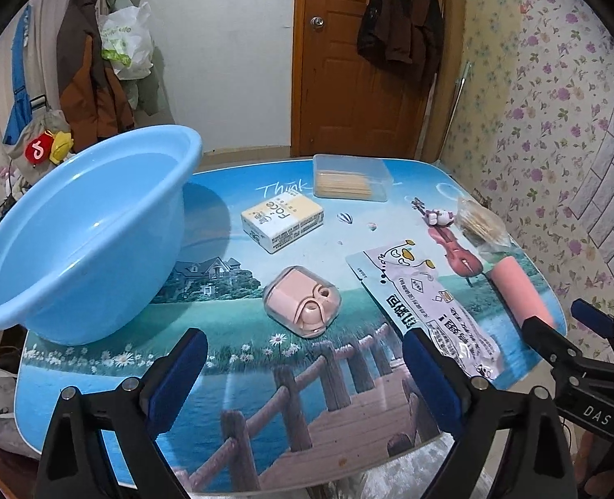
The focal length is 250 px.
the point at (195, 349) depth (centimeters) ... 9.2
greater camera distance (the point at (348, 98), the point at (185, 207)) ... point at (348, 98)
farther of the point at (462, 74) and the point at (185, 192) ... point at (462, 74)
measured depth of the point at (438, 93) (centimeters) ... 121.7
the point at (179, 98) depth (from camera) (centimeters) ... 114.0
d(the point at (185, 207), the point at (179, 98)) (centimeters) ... 135.5
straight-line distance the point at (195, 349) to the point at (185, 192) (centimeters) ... 25.2
